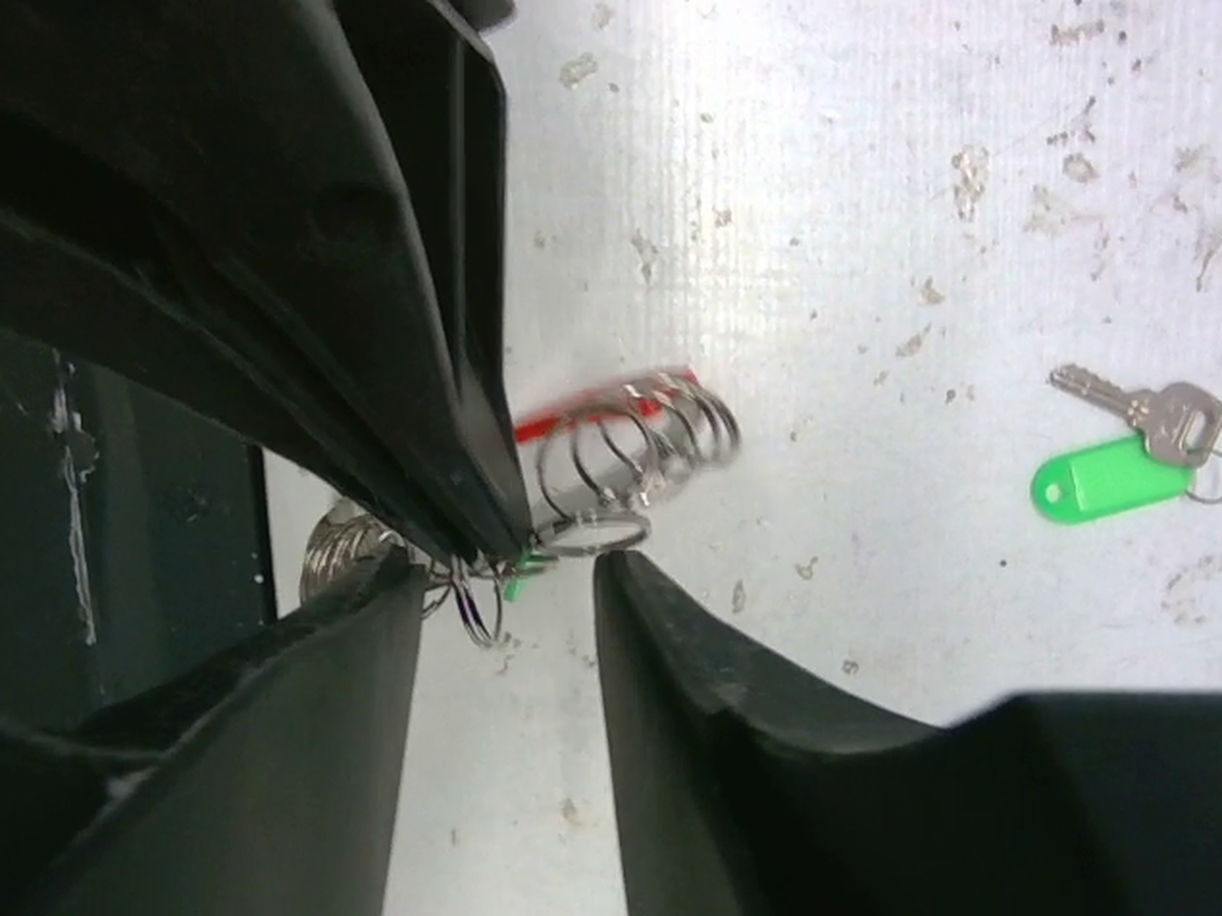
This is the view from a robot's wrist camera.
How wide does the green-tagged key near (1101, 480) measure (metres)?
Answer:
~0.021 metres.
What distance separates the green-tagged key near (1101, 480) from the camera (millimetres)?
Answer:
~261 millimetres.
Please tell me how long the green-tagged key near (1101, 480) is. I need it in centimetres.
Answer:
~4.1 centimetres.
